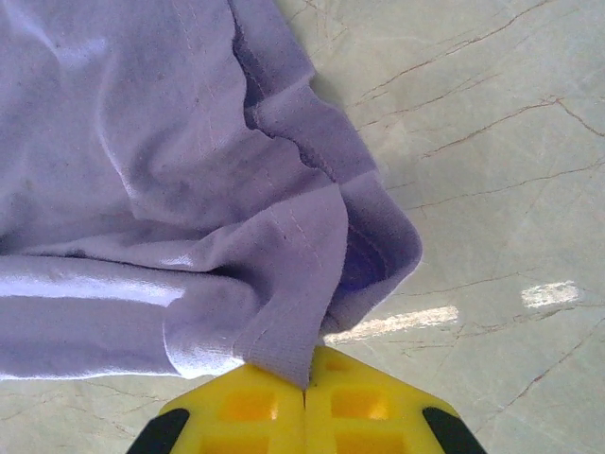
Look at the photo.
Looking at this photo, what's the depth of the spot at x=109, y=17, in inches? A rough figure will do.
~5 inches.
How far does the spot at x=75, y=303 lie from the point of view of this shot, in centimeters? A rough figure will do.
~18 centimeters.
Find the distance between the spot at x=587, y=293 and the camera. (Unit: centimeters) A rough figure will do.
~12 centimeters.
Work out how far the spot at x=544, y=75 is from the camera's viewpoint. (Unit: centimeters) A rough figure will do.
~10 centimeters.
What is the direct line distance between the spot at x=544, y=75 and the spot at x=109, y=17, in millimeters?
~147 millimeters.
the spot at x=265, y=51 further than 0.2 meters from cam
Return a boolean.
False
